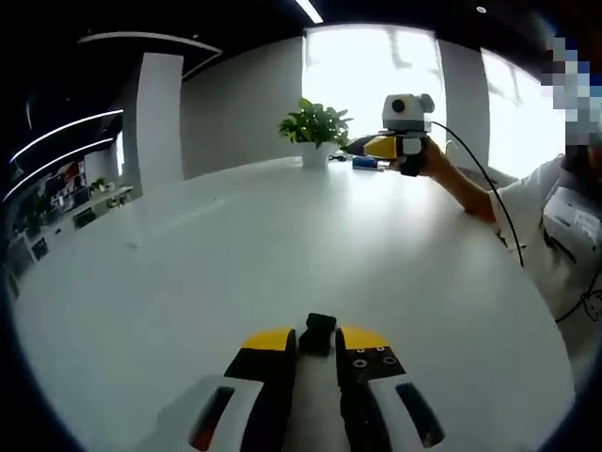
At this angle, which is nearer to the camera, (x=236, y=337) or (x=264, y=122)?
(x=236, y=337)

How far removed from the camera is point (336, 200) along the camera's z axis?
0.419 m

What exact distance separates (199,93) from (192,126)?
2.084ft

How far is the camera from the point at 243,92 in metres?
2.240

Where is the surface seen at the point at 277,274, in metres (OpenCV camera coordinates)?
(-0.033, 0.037, 0.192)

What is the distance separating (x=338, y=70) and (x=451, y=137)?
1.586 metres

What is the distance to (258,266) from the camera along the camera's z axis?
20.3cm

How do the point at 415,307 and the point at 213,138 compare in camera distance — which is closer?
the point at 415,307

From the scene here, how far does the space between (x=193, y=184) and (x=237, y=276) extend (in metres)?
0.743

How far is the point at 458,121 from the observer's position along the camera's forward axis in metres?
1.506

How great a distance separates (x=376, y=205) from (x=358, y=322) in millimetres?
300

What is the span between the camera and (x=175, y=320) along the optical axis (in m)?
0.128

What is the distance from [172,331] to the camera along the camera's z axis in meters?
0.117

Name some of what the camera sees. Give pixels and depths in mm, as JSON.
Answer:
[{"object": "potted plant", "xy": [315, 126], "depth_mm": 860}, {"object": "black buckle socket", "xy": [318, 333], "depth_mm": 115}]

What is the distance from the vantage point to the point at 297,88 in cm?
202.8

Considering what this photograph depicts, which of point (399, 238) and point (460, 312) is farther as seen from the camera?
point (399, 238)

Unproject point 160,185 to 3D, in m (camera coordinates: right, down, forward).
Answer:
(-2.050, -0.695, 2.089)

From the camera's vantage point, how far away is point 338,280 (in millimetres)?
184
